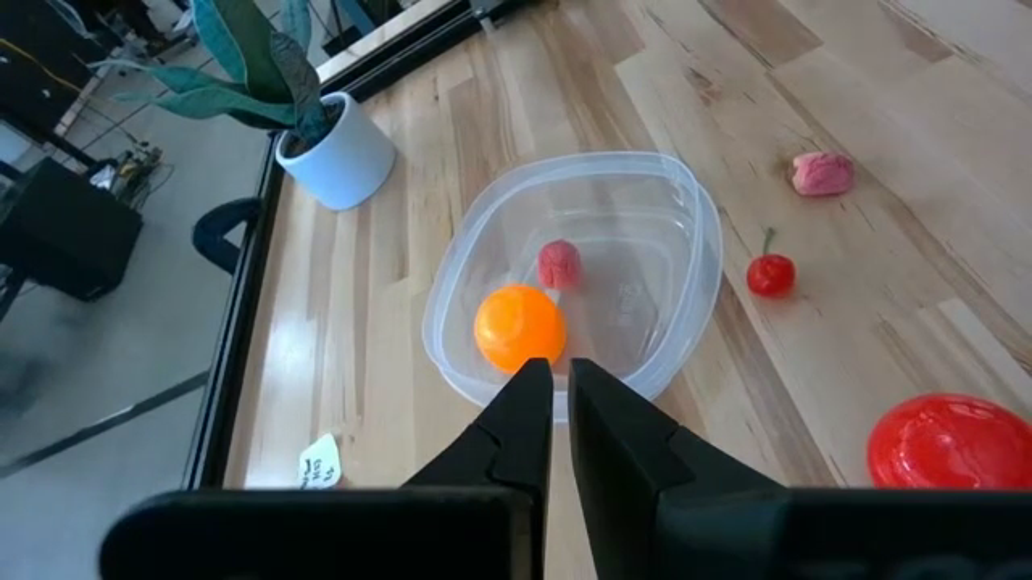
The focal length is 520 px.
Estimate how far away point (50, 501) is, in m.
2.133
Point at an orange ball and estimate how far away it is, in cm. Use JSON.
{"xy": [520, 327], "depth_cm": 29.5}
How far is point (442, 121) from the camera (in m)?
0.536
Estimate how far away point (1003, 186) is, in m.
0.253
